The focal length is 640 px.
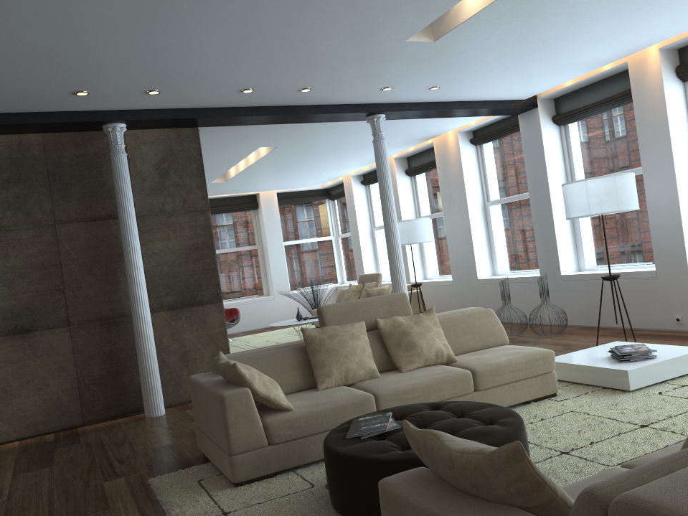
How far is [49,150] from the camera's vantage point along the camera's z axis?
6250mm

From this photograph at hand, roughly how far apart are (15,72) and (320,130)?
426 cm

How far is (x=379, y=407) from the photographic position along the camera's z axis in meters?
4.17

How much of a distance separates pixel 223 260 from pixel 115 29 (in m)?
10.1

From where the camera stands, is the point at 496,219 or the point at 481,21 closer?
the point at 481,21

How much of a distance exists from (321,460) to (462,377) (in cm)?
115

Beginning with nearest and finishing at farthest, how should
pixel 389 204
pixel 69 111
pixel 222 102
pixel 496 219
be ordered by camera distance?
1. pixel 69 111
2. pixel 222 102
3. pixel 389 204
4. pixel 496 219

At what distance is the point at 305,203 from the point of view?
15.1m

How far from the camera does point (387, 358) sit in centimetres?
482

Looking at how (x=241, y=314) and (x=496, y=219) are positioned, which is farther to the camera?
(x=241, y=314)

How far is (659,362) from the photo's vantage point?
15.7 feet

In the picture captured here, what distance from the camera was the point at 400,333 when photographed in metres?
4.83

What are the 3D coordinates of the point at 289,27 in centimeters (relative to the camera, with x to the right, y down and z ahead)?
(-40, -167, 464)

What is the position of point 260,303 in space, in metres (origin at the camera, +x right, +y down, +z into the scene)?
(-1.86, 1.02, 14.08)

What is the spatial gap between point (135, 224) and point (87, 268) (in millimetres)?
661

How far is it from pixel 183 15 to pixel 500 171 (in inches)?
258

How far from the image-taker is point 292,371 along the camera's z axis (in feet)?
14.8

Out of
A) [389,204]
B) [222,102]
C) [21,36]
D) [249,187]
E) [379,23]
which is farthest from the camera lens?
[249,187]

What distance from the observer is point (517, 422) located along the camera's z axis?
10.4ft

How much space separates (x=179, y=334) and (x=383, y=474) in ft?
14.0

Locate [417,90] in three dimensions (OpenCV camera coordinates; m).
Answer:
(0.81, -1.84, 7.02)

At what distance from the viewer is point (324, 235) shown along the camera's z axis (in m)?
15.2

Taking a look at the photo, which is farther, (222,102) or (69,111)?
(222,102)
